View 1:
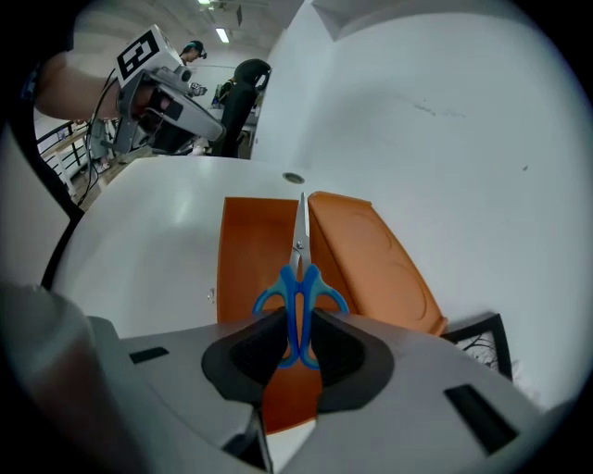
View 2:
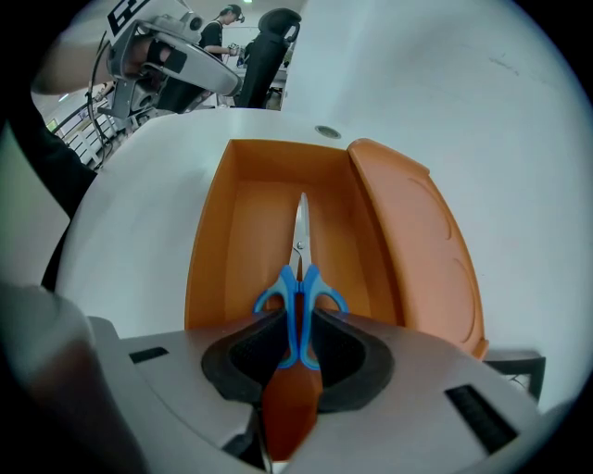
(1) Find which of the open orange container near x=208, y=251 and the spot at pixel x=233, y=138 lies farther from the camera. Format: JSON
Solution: {"result": "spot at pixel x=233, y=138"}
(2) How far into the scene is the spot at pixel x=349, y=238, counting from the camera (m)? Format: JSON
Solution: {"result_m": 0.159}
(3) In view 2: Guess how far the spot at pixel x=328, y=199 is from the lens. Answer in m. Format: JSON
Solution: {"result_m": 0.178}
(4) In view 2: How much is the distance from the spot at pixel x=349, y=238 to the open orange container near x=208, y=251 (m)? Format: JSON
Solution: {"result_m": 0.143}
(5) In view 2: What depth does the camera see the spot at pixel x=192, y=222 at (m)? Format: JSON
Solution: {"result_m": 0.140}
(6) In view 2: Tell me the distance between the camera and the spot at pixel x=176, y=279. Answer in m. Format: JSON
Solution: {"result_m": 0.112}
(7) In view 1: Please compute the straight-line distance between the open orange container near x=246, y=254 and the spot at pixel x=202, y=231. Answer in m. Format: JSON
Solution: {"result_m": 0.087}
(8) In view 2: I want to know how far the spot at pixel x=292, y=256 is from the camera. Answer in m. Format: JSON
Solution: {"result_m": 0.129}
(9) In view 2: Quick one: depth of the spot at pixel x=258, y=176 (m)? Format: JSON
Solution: {"result_m": 0.163}
